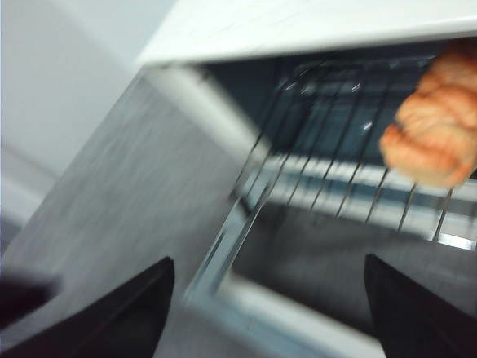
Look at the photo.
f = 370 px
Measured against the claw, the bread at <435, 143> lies right.
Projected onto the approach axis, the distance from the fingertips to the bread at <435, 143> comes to 10 centimeters.
